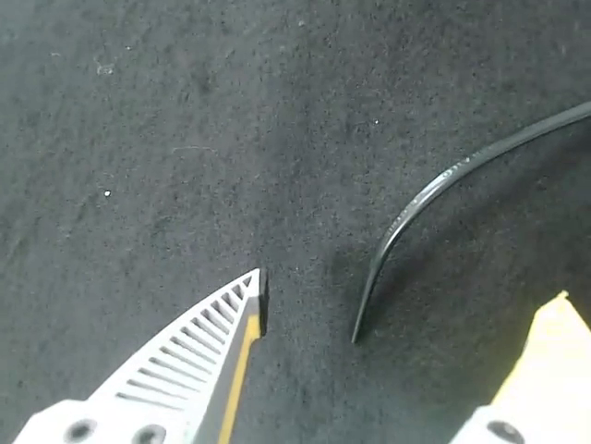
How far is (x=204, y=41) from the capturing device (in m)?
0.166

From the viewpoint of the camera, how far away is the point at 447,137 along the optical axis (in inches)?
5.40

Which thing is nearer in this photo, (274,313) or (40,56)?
(274,313)

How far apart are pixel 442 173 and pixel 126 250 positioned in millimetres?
119

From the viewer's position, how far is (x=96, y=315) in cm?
16.3

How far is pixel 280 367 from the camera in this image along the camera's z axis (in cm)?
14.1

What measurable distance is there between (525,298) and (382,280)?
4.2cm

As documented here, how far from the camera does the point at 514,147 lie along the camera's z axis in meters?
0.132

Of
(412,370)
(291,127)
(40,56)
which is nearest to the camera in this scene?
(412,370)

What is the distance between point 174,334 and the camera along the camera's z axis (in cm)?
9.8

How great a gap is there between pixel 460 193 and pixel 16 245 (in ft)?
0.577

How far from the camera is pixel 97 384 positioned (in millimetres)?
160

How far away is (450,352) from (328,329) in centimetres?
3.8

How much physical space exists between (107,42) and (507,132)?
0.522 feet

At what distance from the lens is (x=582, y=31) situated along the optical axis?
0.430 feet

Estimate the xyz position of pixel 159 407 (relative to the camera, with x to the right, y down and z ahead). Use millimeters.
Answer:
(-24, 35, 79)

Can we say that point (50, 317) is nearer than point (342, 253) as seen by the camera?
No

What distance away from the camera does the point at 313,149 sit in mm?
148

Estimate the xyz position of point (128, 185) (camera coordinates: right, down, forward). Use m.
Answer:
(-0.062, -0.012, 0.167)

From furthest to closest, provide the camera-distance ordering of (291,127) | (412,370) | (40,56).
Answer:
1. (40,56)
2. (291,127)
3. (412,370)

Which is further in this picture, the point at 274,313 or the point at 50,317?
the point at 50,317

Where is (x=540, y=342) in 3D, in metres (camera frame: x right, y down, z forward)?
(0.058, 0.028, 0.095)
